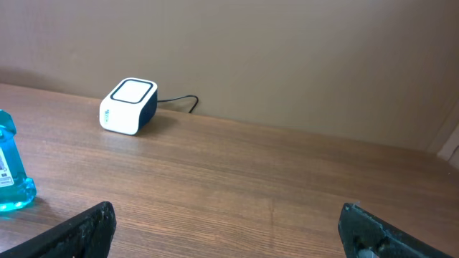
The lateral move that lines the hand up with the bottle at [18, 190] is 26.0 centimetres to the left.
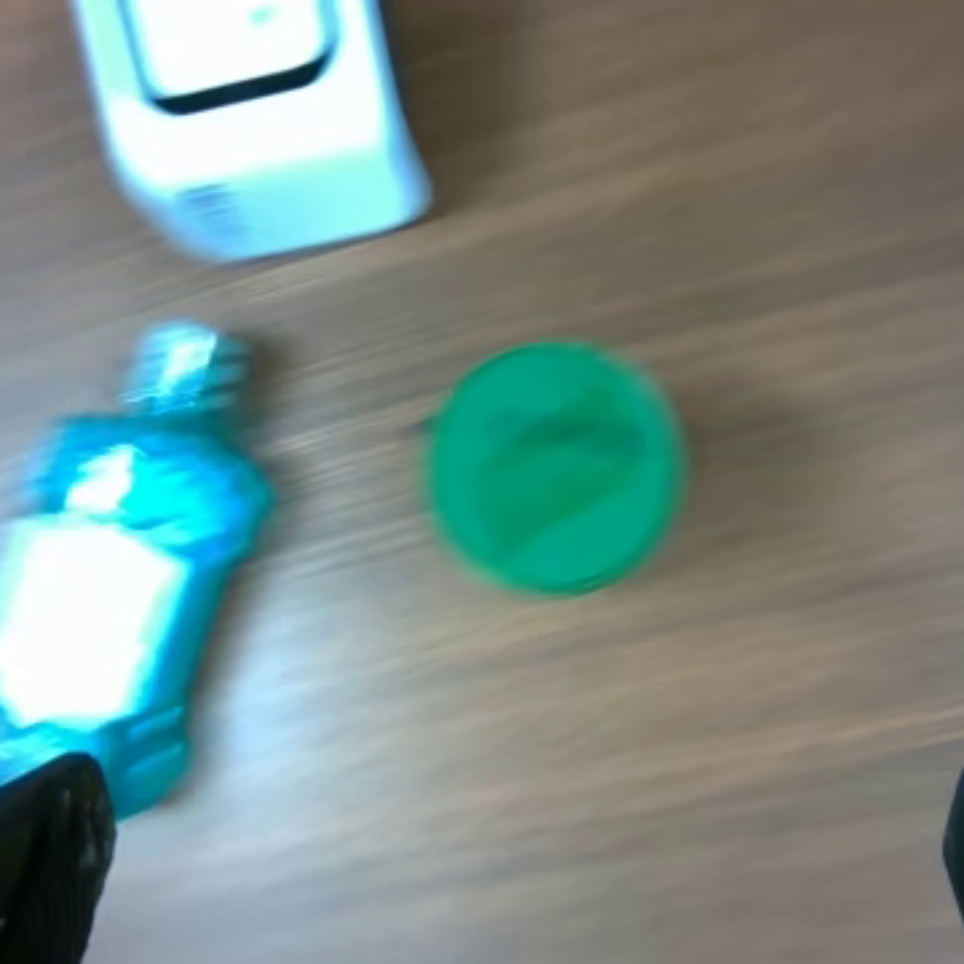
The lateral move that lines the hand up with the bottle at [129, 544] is 13.5 centimetres to the left.
